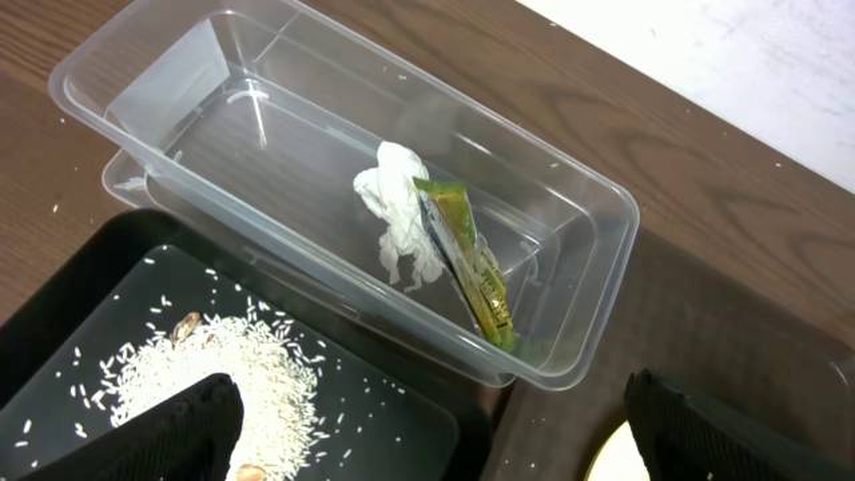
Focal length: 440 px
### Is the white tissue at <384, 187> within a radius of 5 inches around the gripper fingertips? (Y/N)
N

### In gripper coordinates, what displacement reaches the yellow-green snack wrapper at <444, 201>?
right by 0.4 inches, down by 1.5 inches and forward by 8.7 inches

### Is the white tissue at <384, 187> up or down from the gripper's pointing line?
down

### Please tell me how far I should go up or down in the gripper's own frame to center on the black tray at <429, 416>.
down by 6.6 inches

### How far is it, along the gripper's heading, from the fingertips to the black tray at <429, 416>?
5.7 inches

